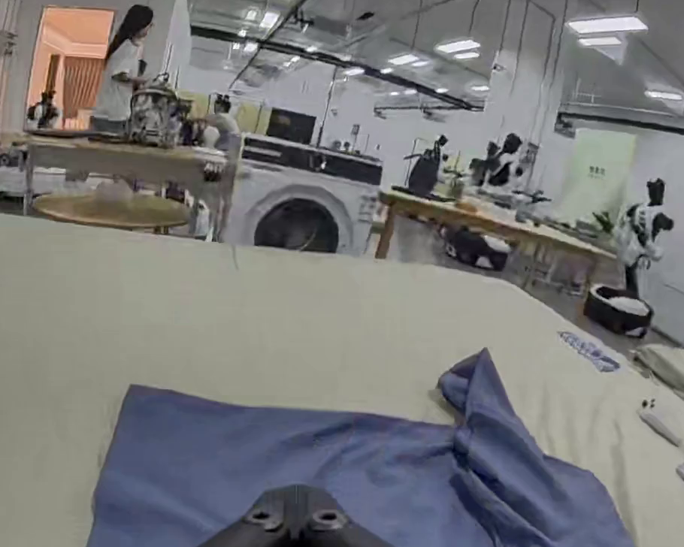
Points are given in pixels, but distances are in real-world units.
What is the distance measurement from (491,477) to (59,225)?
3.494 feet

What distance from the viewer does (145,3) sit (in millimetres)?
4941

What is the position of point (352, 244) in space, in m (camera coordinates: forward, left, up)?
(1.804, -0.044, 0.122)

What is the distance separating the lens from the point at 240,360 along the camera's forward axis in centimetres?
56.4

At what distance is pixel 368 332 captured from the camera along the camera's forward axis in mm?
777

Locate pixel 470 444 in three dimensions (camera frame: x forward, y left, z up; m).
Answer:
(0.476, -0.158, -0.202)

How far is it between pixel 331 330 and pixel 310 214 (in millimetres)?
1032

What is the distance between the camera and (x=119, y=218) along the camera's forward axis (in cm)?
158.8

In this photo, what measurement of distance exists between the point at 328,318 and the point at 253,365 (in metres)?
0.246

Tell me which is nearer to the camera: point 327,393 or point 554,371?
point 327,393

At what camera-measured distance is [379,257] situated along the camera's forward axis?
1936mm

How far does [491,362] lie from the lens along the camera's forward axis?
2.029ft

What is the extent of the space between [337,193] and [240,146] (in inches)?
16.48

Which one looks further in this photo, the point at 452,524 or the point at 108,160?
the point at 108,160

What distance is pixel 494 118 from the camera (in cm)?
687.2

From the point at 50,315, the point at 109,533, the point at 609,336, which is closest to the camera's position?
the point at 109,533

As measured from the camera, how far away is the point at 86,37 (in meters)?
4.904

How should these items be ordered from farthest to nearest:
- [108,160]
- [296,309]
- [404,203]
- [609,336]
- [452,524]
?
[609,336], [404,203], [108,160], [296,309], [452,524]

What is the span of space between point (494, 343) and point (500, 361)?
0.091m

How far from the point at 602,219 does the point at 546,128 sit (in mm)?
3599

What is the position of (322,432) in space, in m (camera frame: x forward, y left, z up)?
(0.449, 0.019, -0.175)

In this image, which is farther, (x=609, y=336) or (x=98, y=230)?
(x=609, y=336)

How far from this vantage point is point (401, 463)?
442mm
